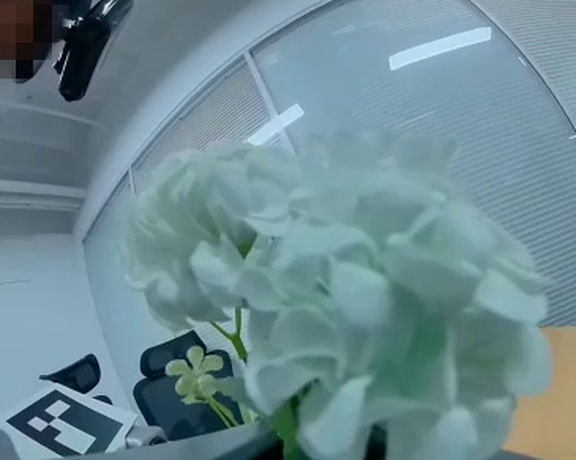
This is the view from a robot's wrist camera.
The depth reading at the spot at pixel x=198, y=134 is 1318 millimeters.
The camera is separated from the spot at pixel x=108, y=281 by 1688 millimeters.
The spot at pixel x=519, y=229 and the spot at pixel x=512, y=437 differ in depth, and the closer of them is the spot at pixel x=512, y=437.
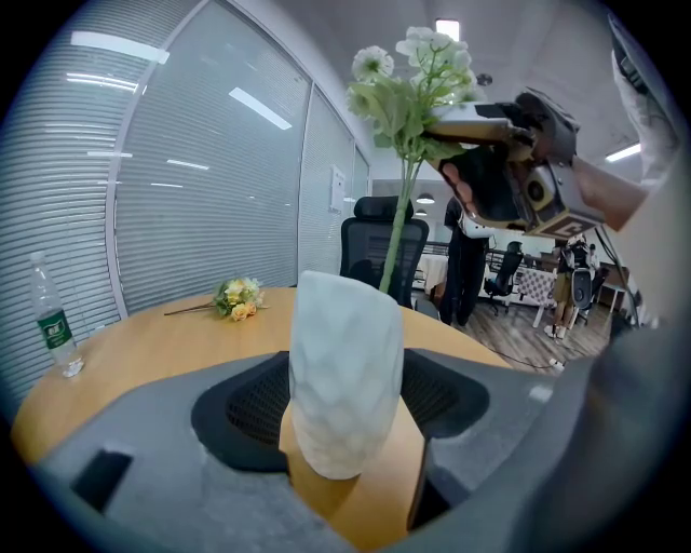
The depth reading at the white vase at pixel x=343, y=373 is 66 millimeters.
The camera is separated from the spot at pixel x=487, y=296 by 2612 millimeters.
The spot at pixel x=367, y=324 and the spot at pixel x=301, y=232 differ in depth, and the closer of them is the spot at pixel x=367, y=324.
